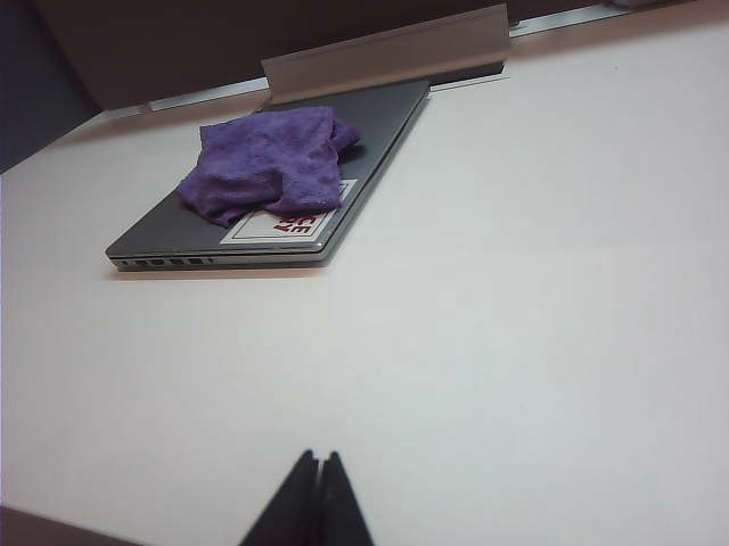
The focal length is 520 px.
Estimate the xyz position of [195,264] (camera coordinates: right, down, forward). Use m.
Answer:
(-0.146, -0.006, 0.431)

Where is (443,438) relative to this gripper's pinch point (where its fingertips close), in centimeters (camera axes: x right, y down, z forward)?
(4.3, 4.1, 14.7)

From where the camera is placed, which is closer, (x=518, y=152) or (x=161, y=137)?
(x=518, y=152)

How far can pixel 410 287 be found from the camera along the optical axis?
33.9 centimetres

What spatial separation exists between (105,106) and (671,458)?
3.718ft

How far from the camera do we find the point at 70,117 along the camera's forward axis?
1.082 m

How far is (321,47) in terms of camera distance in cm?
77.6

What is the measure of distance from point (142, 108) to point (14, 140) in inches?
9.84

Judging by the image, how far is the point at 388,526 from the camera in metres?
0.217

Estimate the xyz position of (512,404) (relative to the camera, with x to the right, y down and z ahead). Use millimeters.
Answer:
(67, 63, 247)

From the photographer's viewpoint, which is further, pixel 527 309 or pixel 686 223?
pixel 686 223

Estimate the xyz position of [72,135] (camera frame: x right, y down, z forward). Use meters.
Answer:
(-0.587, -0.267, 1.023)

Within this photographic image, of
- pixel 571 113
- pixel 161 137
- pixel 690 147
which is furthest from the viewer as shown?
pixel 161 137

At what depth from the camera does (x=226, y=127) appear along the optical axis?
506mm

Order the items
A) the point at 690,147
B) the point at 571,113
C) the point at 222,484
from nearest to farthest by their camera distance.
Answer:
the point at 222,484
the point at 690,147
the point at 571,113

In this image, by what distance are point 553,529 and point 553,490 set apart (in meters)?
0.016

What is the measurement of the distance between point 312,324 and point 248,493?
0.377 feet

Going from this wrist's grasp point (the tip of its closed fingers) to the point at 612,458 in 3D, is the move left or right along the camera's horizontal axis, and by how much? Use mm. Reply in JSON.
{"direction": "right", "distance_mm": 108}

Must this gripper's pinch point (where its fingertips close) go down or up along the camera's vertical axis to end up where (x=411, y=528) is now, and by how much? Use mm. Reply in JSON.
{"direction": "down", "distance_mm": 68}

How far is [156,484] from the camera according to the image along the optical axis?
0.269 m

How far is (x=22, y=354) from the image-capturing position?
40.8 cm

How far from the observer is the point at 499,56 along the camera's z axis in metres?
0.675

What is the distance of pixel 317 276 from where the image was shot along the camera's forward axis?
1.242ft

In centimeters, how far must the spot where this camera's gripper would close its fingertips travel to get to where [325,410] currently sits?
18.5

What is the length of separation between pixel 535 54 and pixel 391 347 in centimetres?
49.5

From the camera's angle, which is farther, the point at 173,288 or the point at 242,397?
the point at 173,288

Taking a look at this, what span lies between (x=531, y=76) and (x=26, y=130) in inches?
37.57
